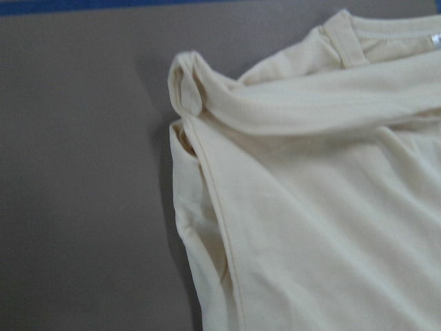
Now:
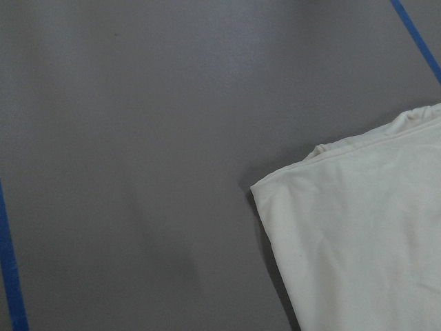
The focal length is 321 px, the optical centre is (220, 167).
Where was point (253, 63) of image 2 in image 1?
out of view
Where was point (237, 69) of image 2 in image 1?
out of view
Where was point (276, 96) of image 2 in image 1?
out of view
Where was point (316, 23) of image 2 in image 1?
out of view
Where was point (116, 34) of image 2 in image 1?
out of view
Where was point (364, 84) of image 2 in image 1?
out of view
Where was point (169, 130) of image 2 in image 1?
out of view
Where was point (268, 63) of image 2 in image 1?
out of view
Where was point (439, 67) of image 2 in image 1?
out of view
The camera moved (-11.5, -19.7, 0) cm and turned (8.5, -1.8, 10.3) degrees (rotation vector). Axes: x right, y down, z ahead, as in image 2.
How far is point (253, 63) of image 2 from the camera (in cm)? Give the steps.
Match in image 1: out of view, so can't triangulate
Depth by eye ≈ 28.9 cm
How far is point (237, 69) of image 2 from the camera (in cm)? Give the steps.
Match in image 1: out of view, so can't triangulate
Depth by eye ≈ 28.5 cm
